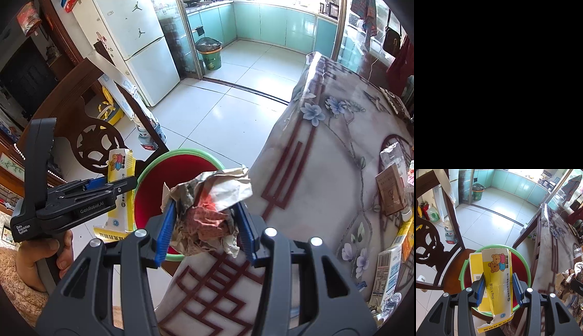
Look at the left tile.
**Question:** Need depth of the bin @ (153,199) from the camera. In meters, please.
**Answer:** about 0.42 metres

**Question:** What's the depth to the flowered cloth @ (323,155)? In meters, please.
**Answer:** about 0.22 metres

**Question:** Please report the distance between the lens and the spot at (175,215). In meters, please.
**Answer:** about 0.10 metres

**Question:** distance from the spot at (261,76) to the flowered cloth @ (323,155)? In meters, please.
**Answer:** about 1.60 metres

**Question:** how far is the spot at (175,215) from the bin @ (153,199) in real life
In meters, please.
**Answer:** about 0.34 metres

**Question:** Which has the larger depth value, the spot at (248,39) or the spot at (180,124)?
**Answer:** the spot at (248,39)

